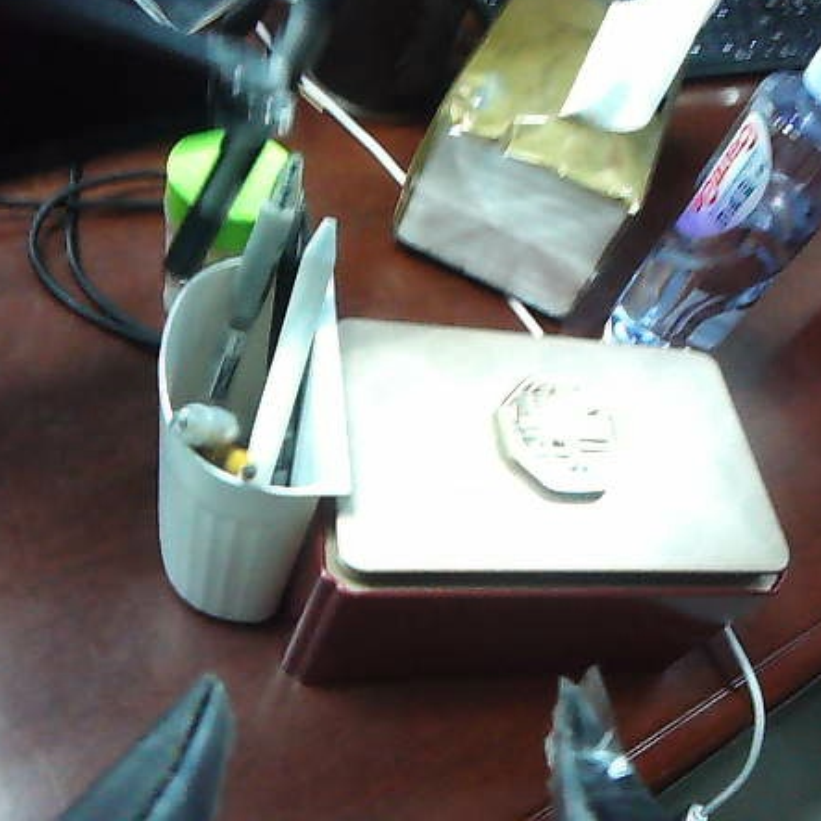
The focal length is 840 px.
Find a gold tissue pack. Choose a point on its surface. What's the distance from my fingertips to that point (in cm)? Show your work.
Where the fingertips would meet: at (385, 701), depth ≈ 9.6 cm
Gold tissue pack: at (540, 136), depth ≈ 38.5 cm
Ahead = object depth − fingertip depth = 38.5 − 9.6 = 28.9 cm
Right of the fingertips ≈ 4.3 cm
Down from the fingertips ≈ -14.6 cm
Distance = √(ahead² + right² + down²) = √(28.9² + 4.3² + (-14.6)²) = 32.7 cm
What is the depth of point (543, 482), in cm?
26.2
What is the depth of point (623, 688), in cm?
33.1
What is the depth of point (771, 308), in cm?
50.6
